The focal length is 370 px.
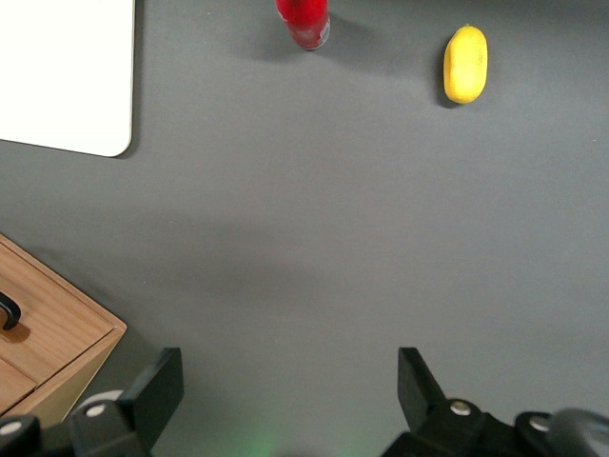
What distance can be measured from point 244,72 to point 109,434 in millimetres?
472

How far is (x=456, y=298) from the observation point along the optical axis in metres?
0.529

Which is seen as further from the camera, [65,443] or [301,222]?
[301,222]

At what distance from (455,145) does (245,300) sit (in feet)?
1.217

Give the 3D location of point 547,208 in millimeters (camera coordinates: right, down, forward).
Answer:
(322, -27, 490)

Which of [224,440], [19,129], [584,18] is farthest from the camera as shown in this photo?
[224,440]

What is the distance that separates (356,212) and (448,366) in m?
0.277

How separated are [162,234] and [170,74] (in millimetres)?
225

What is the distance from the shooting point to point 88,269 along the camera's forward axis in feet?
1.862

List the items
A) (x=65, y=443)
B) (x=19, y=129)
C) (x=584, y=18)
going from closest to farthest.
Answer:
(x=65, y=443) → (x=584, y=18) → (x=19, y=129)

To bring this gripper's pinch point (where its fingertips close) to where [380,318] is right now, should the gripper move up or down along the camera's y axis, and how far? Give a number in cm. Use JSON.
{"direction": "down", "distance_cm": 8.0}

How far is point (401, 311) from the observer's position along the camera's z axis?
0.541 metres

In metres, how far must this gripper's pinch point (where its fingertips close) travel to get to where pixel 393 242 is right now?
0.387

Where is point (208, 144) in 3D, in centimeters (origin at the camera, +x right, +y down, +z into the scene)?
(-13.9, -11.8, 50.8)

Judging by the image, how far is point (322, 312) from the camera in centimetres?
55.1

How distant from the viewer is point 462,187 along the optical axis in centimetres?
49.3

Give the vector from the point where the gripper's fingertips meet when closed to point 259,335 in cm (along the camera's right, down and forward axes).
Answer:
(-6.7, 11.2, 41.3)

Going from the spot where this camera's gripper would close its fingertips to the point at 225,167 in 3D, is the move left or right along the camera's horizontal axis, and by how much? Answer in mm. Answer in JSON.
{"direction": "left", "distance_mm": 108}

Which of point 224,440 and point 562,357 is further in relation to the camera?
point 224,440

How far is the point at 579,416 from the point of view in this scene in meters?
0.100

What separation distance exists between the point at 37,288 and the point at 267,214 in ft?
1.151

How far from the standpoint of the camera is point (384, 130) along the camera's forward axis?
485 millimetres

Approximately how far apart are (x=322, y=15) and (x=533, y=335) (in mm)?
514

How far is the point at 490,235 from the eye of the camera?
0.505m

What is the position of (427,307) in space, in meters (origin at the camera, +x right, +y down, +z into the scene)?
(0.174, 0.114, 0.535)

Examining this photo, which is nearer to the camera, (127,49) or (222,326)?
(127,49)

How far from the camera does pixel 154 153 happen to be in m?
0.518
